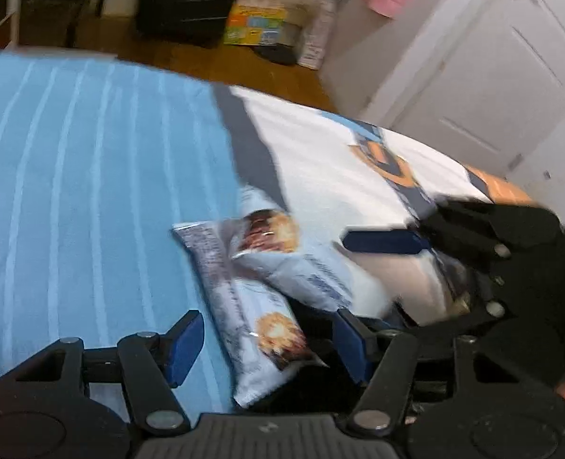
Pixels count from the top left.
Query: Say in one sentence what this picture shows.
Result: A black robot gripper is next to two shiny silver pieces on blue and white cloth.
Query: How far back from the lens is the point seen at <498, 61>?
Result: About 40 in.
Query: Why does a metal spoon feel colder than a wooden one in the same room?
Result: Metal carries heat away from your hand faster than wood does.
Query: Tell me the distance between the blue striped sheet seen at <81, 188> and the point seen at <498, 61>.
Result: About 55 in.
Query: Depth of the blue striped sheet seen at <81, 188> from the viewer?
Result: About 7 in.
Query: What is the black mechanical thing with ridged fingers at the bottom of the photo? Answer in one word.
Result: Gripper
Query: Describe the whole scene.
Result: Two shiny, silvery pieces lie overlapping on striped cloth, with black gripper parts close by at the bottom and right. The cloth is blue with thin stripes on one side and white with a dark band on the other. The background is blurry, with a dark brown area at the top and a pale surface at the upper right.
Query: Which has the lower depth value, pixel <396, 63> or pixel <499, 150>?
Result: Pixel <396, 63>.
